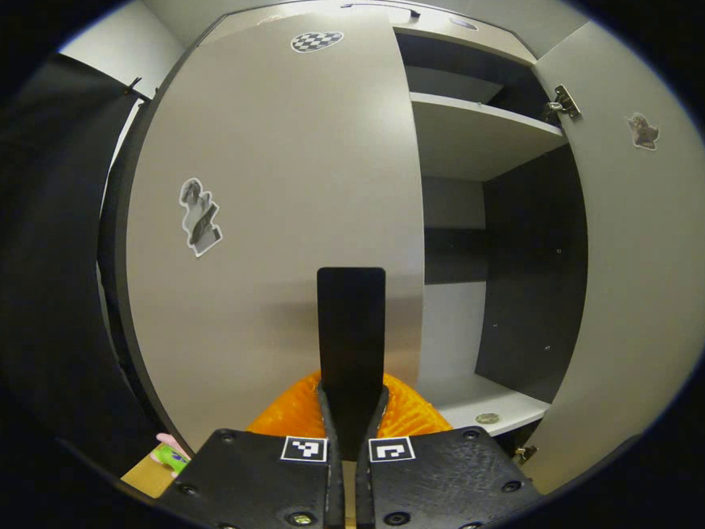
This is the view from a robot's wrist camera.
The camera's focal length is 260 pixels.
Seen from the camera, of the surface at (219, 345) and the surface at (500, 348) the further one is the surface at (500, 348).
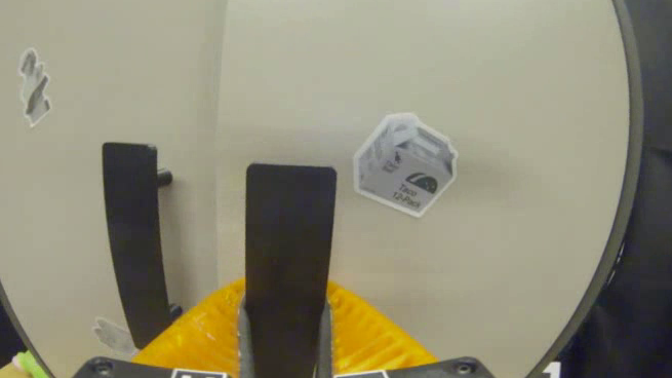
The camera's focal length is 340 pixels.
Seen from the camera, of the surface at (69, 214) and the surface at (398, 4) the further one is the surface at (69, 214).
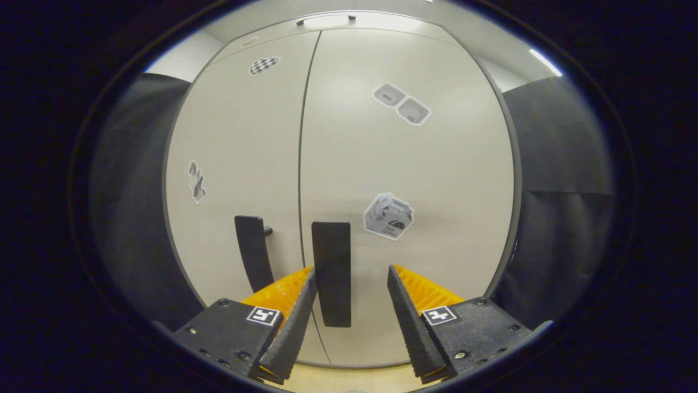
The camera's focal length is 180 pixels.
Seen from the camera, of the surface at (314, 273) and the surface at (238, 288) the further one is the surface at (238, 288).
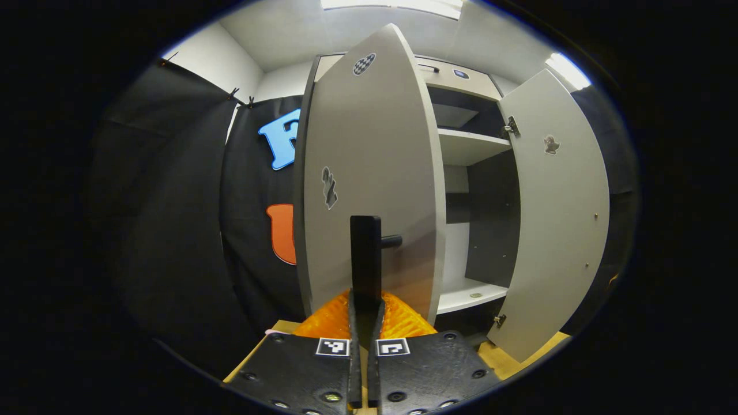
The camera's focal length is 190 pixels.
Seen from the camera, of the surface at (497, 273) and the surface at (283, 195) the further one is the surface at (283, 195).
